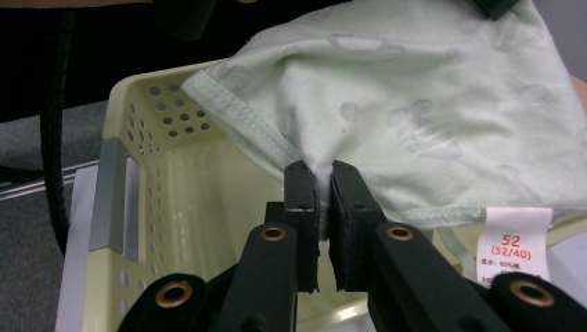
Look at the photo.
**Question:** 20 centimetres — is the garment at column 428, row 104 closer than that to the camera? Write 1 for yes and 0 for no.
**Answer:** 1

**Question:** 50 centimetres — is pixel column 40, row 181 closer than that to the camera? Write 1 for yes and 0 for no.
**Answer:** 0

**Question:** 8.9 centimetres — is pixel column 219, row 271 closer than that to the camera? Write 1 for yes and 0 for no.
**Answer:** 0

**Question:** 16 centimetres — is pixel column 248, row 210 closer than that to the camera? Write 1 for yes and 0 for no.
**Answer:** 0

**Question:** 7 centimetres — is pixel column 328, row 141 closer than that to the camera? Write 1 for yes and 0 for no.
**Answer:** 0

**Question:** 20 centimetres — is pixel column 403, row 184 closer than that to the camera? Write 1 for yes and 0 for no.
**Answer:** 1

**Question:** Say the depth of pixel column 530, row 150. [cm] Roughly is fine. Write numbers in words.
**Answer:** Eleven centimetres

**Question:** What is the true 3D distance from the garment at column 428, row 104 to pixel column 40, row 181, in cm? Roughly is fine. Write numbers in words.
**Answer:** One hundred thirty-eight centimetres

